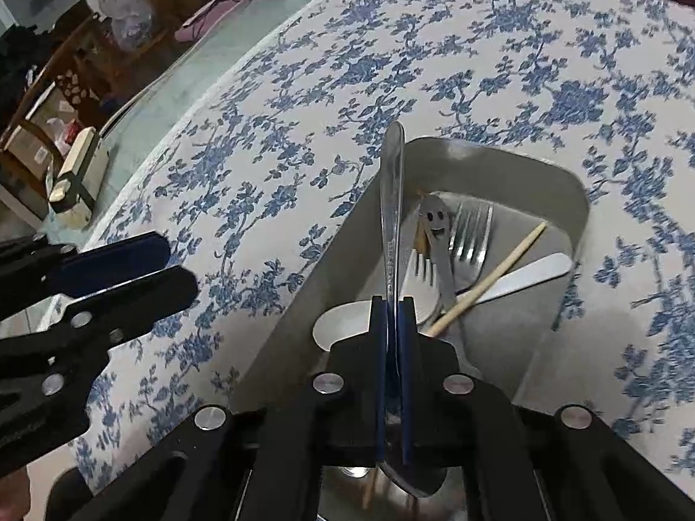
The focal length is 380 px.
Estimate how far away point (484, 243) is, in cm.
23.0
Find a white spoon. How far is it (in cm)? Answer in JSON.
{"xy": [344, 321], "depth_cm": 20.8}
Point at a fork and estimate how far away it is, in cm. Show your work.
Location: (473, 227)
Edges: (449, 243), (487, 250)
Size in the image = √((487 − 449)² + (250 − 243)²) = 39 px
Actual size ≈ 2.4 cm
Depth = focal length × actual size / size in the image = 380 × 2.4 / 39 = 23.4 cm
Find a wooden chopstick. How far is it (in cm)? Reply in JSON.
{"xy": [521, 249], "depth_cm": 21.8}
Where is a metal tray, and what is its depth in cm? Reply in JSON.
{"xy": [531, 191], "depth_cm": 21.4}
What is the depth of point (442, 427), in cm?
7.0
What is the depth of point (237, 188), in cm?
34.1
